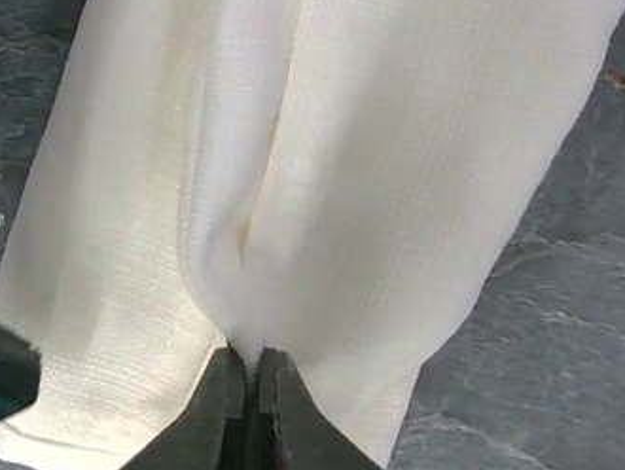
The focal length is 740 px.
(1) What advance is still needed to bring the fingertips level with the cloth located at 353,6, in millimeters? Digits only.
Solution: 49
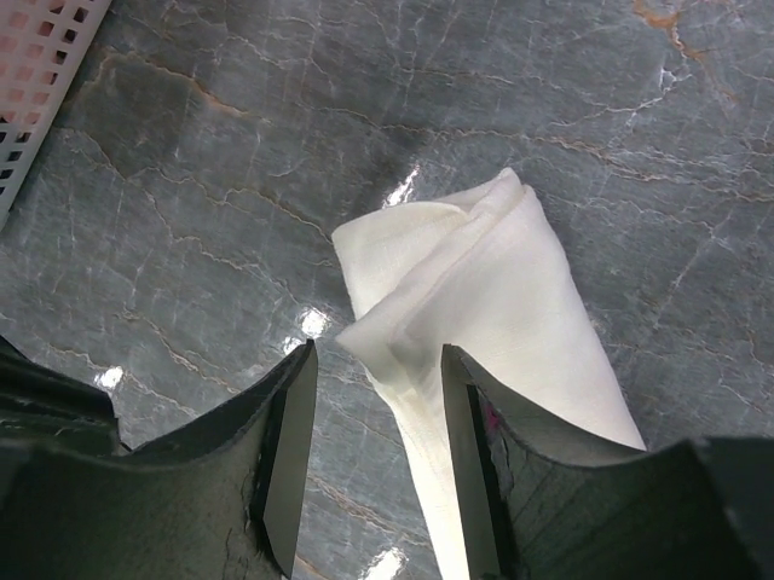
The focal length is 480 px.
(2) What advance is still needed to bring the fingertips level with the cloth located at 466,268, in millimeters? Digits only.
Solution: 19
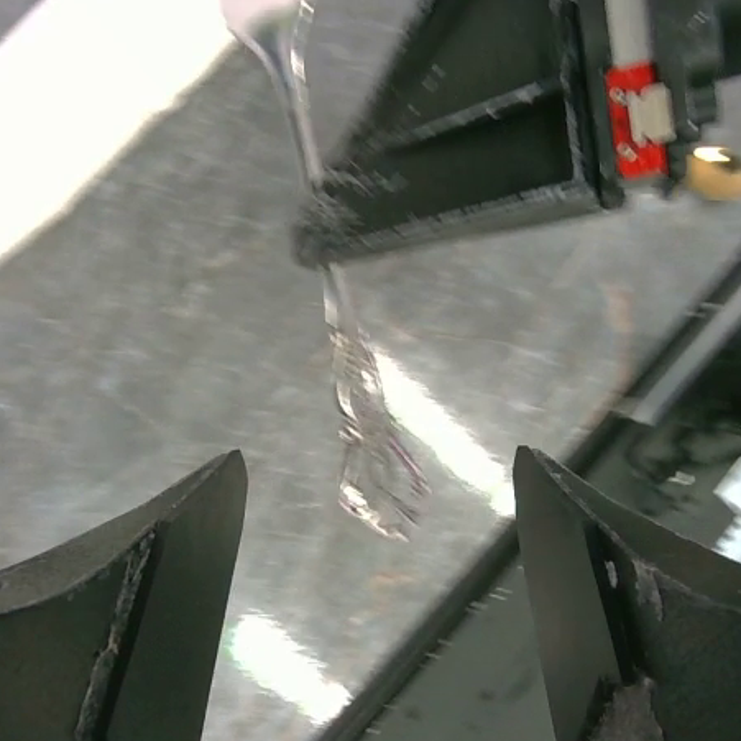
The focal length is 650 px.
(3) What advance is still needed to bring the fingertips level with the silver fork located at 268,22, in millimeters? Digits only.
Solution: 99
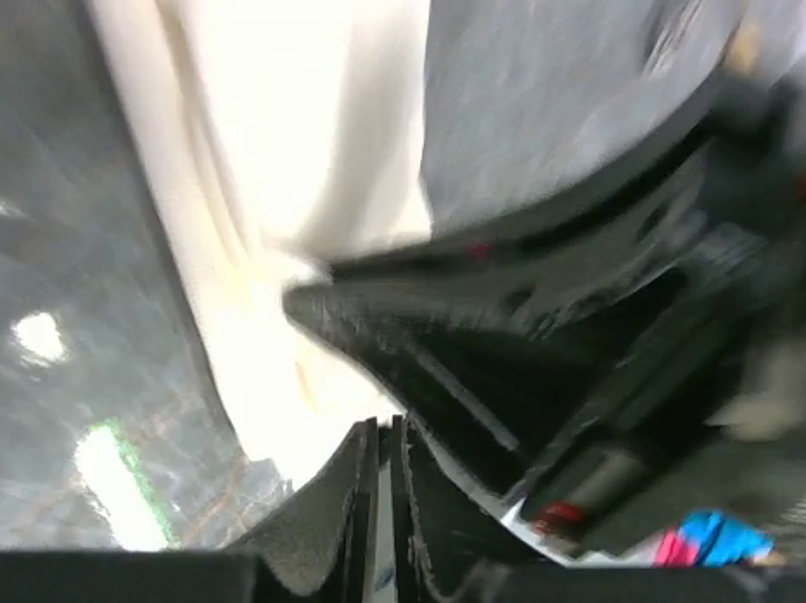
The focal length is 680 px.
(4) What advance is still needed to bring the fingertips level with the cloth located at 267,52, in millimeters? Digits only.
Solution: 85
